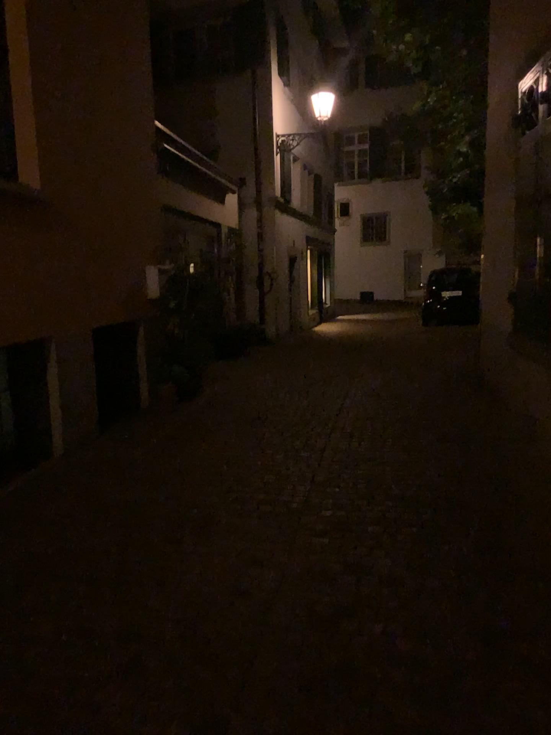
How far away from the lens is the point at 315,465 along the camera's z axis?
468cm

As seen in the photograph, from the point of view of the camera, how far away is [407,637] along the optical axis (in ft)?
8.11

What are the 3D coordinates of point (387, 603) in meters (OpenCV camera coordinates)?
(0.51, 1.09, 2.73)

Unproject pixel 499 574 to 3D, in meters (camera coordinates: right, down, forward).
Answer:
(1.08, 1.03, 2.92)

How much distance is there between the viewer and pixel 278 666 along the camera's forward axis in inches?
91.8

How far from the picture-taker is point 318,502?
12.9 ft

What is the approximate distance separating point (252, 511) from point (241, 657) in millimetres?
1422

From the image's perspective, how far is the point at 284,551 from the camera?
325 centimetres

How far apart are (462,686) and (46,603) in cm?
180

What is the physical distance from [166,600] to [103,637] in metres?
0.35

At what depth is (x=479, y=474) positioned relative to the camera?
4.33 metres

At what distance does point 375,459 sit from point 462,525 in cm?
133

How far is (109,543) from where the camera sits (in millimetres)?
3348

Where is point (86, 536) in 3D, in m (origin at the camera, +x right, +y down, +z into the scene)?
(-1.06, 0.99, 3.42)

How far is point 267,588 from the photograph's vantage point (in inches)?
113

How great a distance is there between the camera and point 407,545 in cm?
327

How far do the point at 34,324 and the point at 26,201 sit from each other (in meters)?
0.88
